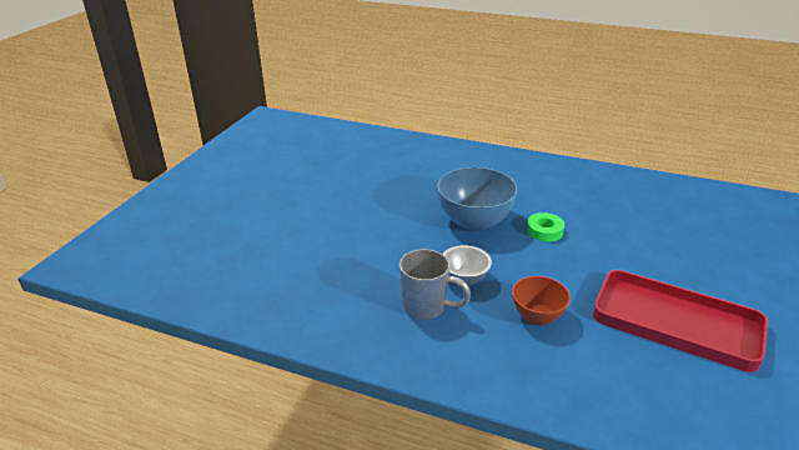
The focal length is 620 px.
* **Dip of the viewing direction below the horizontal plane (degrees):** 34
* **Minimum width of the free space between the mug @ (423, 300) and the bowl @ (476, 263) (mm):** 20
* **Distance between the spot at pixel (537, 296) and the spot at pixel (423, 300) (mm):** 189
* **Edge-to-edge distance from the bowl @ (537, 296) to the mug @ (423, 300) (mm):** 65
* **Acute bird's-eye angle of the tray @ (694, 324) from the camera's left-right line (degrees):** 29
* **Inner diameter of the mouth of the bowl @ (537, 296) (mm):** 82
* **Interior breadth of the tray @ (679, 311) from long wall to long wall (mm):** 113
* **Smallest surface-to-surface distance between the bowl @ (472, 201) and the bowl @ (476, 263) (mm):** 66
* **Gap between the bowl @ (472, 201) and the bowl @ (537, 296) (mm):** 159
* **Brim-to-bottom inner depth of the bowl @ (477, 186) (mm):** 75
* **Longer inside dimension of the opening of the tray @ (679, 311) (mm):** 229
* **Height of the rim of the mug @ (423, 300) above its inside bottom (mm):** 75
